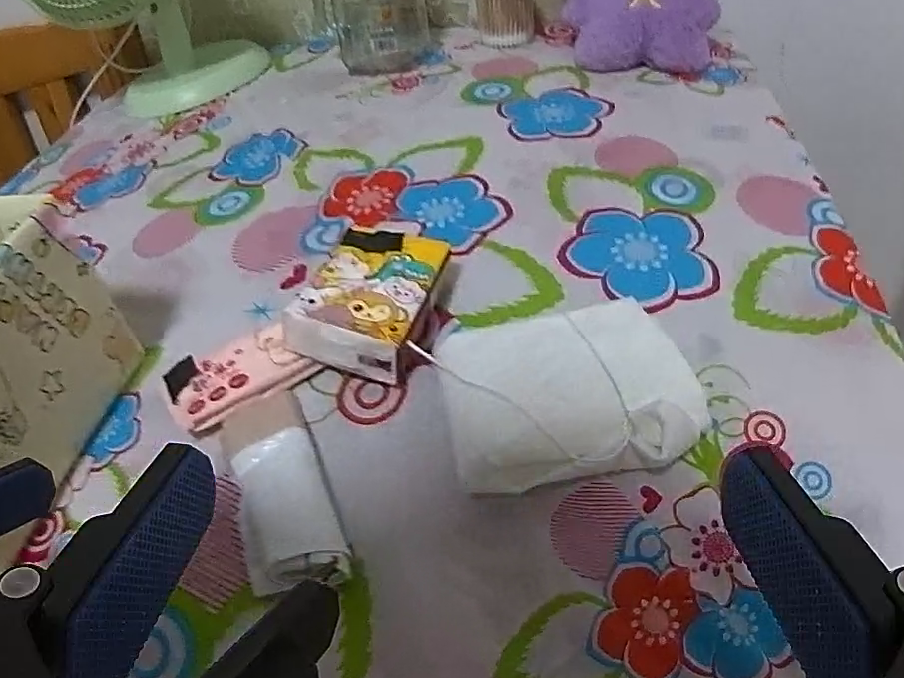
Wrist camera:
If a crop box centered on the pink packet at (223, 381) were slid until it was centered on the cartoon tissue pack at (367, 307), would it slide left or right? right
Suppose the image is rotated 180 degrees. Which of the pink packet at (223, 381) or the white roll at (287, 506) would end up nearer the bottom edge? the pink packet
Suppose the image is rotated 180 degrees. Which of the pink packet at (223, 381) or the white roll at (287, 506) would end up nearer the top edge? the white roll
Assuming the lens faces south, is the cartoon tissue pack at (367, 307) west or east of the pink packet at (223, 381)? west
